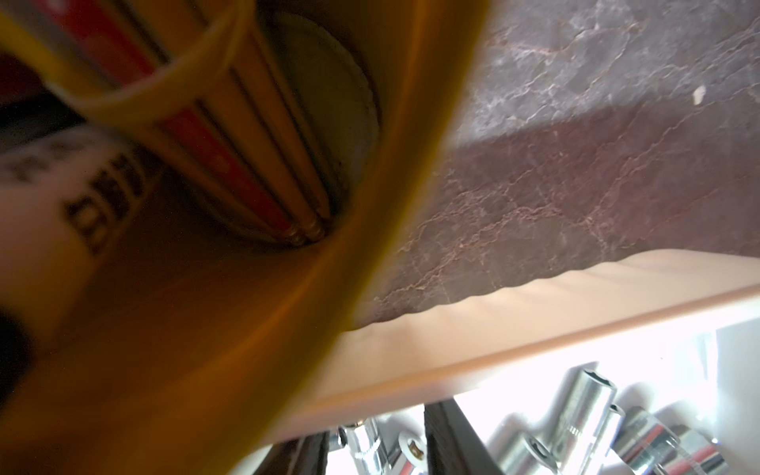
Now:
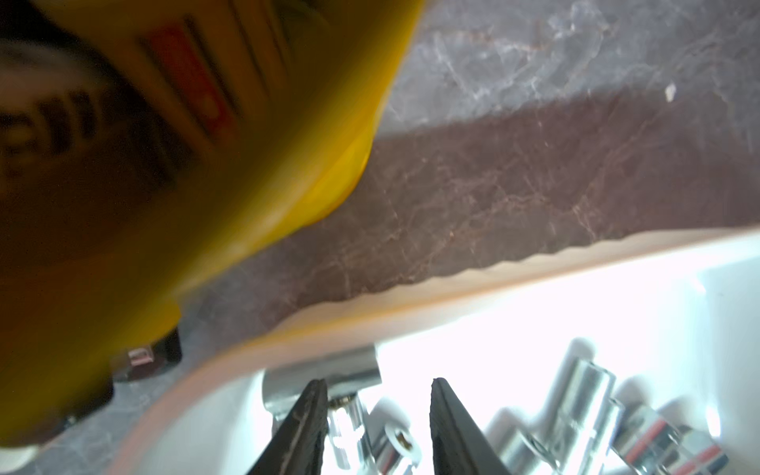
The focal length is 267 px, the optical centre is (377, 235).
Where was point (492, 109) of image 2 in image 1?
[506, 119]
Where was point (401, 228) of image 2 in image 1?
[412, 241]
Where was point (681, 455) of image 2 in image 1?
[678, 455]
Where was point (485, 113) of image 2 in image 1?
[498, 124]
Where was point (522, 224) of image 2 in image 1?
[533, 235]
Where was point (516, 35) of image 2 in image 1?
[535, 38]
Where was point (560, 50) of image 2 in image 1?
[581, 53]
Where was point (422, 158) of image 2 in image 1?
[433, 171]
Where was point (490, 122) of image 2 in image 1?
[503, 133]
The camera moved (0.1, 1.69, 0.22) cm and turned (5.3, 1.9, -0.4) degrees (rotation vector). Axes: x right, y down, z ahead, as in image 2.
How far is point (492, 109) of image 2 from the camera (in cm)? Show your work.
In image 1: (506, 119)
Lens distortion: small
Without the rotation = (506, 119) rotated by (-5.3, -1.9, 0.4) degrees = (492, 150)
Shift in y = 150 - 109 = 41 px
Pixels from centre = 150 - 235 = -85 px
Depth = (focal length × move down - pixels from centre × move ahead) / shift = (267 × 1.69 - (-85) × 0.22) / 41 = (451.23 - (-18.7)) / 41 = 469.93 / 41 = 11.5 cm
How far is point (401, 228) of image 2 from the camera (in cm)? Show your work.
In image 1: (412, 241)
Lens distortion: small
Without the rotation = (412, 241) rotated by (-5.3, -1.9, 0.4) degrees = (403, 266)
Shift in y = 266 - 228 = 38 px
Pixels from centre = 266 - 235 = 31 px
Depth = (focal length × move down - pixels from centre × move ahead) / shift = (267 × 1.69 - 31 × 0.22) / 38 = (451.23 - 6.82) / 38 = 444.41 / 38 = 11.7 cm
